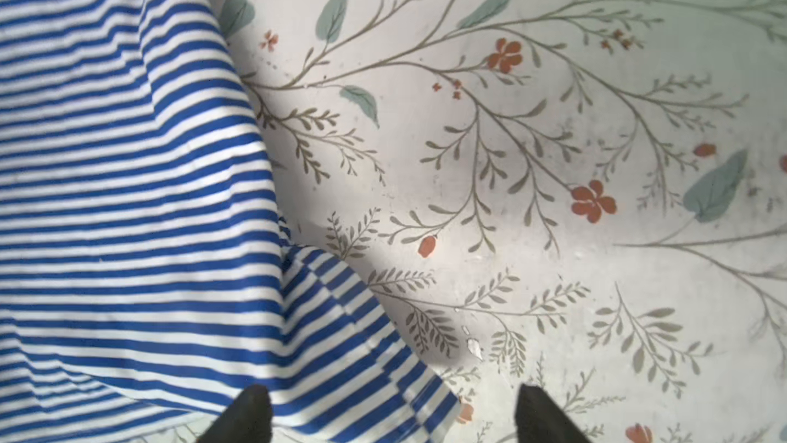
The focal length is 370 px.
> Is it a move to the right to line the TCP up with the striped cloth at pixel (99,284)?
Nope
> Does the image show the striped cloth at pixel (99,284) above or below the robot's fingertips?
The striped cloth at pixel (99,284) appears above the robot's fingertips in the image.
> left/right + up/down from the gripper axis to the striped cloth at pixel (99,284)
Move the gripper 17 cm to the left and 5 cm down.
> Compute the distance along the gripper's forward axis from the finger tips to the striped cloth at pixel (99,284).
I'd say 11 cm.
